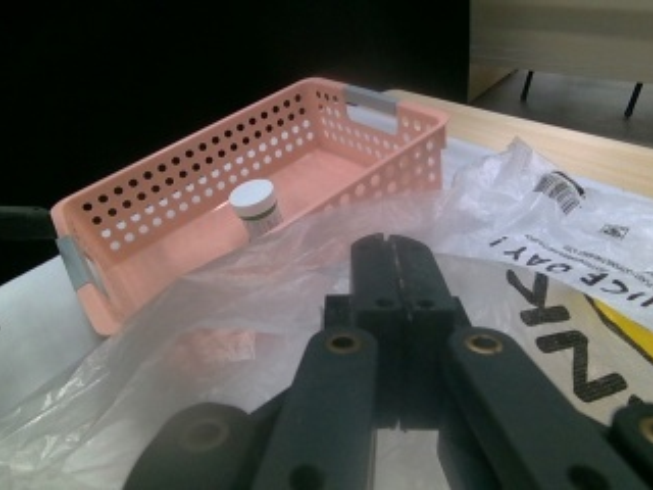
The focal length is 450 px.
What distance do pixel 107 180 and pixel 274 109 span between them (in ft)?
0.635

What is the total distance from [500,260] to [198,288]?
0.689 ft

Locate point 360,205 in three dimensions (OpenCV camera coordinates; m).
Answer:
(0.025, -0.029, 0.319)

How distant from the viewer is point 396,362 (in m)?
0.082

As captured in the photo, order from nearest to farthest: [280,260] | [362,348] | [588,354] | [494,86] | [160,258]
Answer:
[362,348], [588,354], [280,260], [160,258], [494,86]

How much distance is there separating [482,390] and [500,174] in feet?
1.034

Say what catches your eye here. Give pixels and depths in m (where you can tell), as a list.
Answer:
- crumpled clear plastic bag (629, 254)
- pink perforated basket (168, 178): 0.460 m
- white lid (256, 205): 0.377 m

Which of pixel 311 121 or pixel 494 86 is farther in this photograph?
pixel 494 86

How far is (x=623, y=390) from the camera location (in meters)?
0.228

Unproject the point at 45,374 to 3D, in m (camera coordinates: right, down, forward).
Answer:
(-0.225, 0.104, 0.364)

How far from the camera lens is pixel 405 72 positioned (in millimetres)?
1198

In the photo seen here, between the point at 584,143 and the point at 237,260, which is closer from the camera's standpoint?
the point at 237,260

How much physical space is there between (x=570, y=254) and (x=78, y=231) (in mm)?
398

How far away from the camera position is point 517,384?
61mm

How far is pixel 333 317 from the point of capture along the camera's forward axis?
3.47 inches

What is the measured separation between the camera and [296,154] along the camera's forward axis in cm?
52.6

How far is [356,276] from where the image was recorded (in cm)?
9.2

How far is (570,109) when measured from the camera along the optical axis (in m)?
1.721
